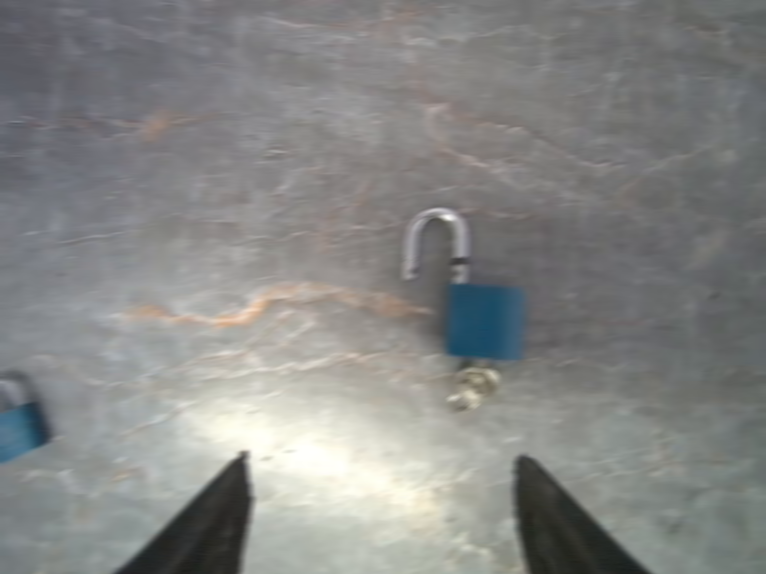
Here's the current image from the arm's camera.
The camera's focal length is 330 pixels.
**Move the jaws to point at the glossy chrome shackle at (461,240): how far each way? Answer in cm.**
right 4.4 and up 2.8

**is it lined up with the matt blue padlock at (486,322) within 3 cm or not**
no

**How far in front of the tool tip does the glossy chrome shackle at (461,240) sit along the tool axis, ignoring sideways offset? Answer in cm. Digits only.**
10.6

